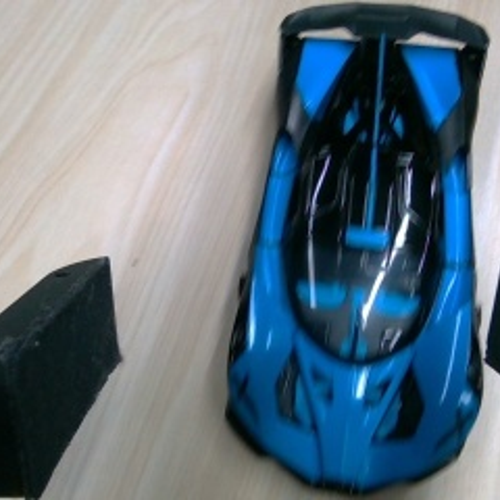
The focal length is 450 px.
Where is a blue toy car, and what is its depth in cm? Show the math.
Location: (355, 378)
Edges: (253, 245), (471, 249)
Size in the image = sqrt((471 - 253)^2 + (249 - 245)^2) = 218 px
Physical size ≈ 6.2 cm
Depth = focal length * physical size / size in the image = 450 * 6.2 / 218 = 12.8 cm
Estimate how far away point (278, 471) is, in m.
0.13
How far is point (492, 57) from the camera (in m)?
0.18
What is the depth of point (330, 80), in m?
0.15
